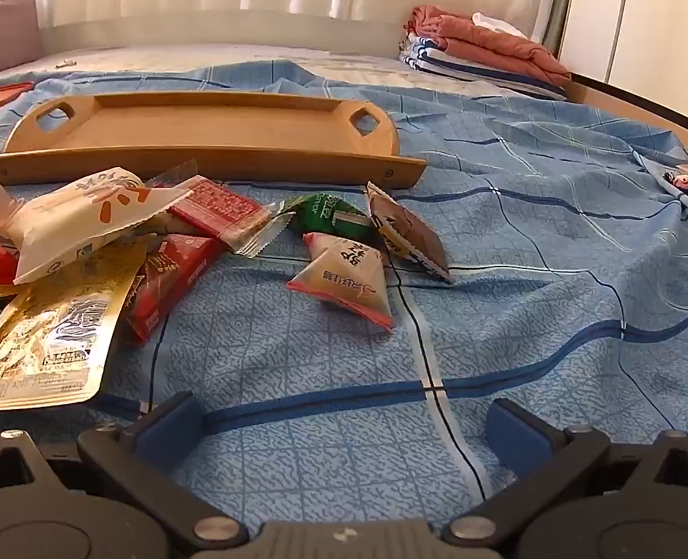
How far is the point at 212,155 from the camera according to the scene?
0.301m

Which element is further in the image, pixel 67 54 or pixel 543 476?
pixel 67 54

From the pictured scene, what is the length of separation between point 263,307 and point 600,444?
14.5cm

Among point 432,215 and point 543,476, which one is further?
point 432,215

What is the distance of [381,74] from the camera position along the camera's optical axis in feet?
3.526

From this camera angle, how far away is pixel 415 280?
0.220 meters

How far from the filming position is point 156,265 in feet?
0.595

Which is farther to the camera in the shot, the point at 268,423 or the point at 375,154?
the point at 375,154

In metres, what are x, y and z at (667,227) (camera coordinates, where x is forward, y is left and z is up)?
(0.317, -0.292, 0.050)

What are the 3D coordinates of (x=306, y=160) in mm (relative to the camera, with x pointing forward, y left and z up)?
(318, 27, 88)

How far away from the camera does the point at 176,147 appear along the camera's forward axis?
0.293 m

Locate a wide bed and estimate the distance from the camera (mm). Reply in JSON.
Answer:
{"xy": [557, 250], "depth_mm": 282}

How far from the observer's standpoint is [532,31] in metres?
1.556

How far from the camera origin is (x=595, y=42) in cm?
116.3

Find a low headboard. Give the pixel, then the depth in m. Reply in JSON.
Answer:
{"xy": [233, 27], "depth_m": 1.466}

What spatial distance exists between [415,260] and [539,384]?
3.74 inches

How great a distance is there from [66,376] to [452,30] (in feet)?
4.705

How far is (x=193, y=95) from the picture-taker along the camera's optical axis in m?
0.486

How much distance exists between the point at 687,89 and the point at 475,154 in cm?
90.8
